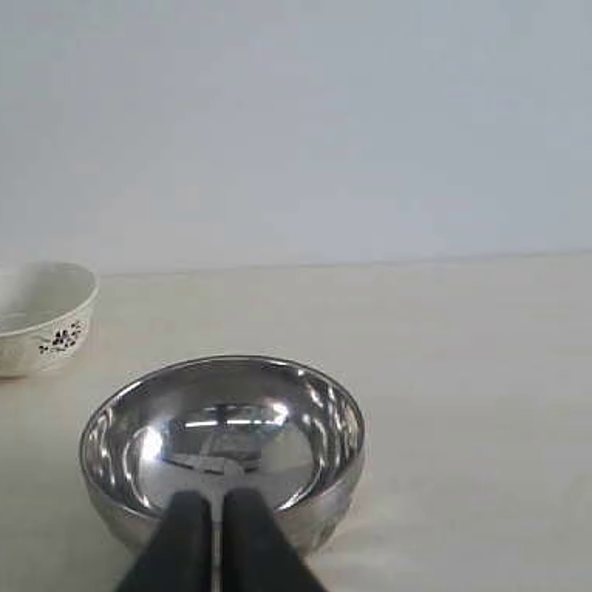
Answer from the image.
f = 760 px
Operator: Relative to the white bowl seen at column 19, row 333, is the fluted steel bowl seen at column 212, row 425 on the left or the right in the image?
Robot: right
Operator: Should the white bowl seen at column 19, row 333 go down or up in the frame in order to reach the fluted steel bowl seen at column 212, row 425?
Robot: down
